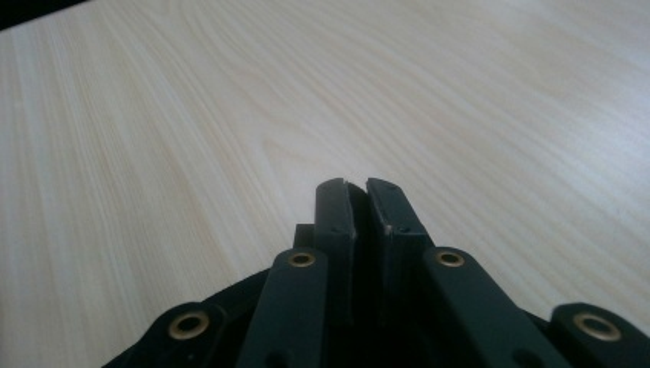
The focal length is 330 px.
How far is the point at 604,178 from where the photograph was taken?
179mm

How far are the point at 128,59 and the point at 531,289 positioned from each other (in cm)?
32.1

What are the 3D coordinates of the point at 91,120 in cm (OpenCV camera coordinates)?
(-16.7, -4.5, 23.7)

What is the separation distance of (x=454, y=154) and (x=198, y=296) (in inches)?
6.24

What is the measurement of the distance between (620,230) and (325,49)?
0.696 feet

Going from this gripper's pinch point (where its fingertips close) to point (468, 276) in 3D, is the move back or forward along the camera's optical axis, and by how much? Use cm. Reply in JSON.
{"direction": "back", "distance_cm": 4.3}

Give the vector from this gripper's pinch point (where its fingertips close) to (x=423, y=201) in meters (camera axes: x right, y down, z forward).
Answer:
(0.045, 0.003, 0.067)

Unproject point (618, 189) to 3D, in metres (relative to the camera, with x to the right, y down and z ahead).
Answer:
(0.155, 0.003, 0.175)

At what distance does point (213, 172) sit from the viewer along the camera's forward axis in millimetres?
201

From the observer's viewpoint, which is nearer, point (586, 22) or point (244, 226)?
point (244, 226)

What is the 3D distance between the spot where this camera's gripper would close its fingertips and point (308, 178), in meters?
0.083

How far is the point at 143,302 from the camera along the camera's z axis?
163mm

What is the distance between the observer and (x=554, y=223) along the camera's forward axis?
0.547 feet

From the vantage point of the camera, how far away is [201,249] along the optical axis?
0.175 metres

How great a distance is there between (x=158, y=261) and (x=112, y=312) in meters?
0.030

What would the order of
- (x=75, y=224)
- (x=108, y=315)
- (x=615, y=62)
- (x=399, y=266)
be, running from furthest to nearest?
(x=615, y=62) > (x=75, y=224) > (x=108, y=315) > (x=399, y=266)

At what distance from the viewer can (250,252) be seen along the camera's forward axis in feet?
0.563

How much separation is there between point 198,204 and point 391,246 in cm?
14.1

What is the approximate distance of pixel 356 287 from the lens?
8.8 cm

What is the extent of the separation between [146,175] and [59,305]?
8.0cm

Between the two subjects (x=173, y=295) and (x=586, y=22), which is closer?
(x=173, y=295)

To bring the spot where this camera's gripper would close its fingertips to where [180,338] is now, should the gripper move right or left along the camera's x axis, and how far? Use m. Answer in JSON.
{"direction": "left", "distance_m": 0.034}

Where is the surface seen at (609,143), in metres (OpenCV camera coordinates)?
(0.164, -0.023, 0.190)

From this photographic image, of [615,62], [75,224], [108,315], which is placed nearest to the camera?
[108,315]

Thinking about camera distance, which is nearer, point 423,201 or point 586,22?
point 423,201

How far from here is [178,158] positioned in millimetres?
209

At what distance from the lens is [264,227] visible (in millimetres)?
178
